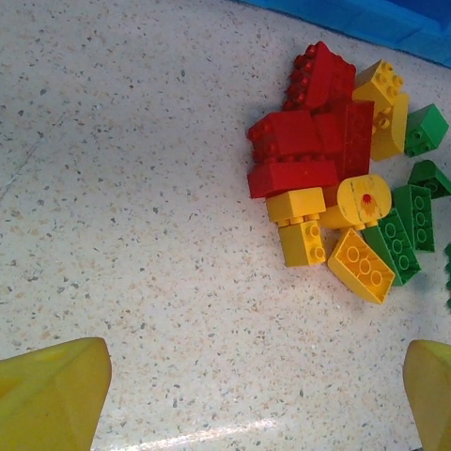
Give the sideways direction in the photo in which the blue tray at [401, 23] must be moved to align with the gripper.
left
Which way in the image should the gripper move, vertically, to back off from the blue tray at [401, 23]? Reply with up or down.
down
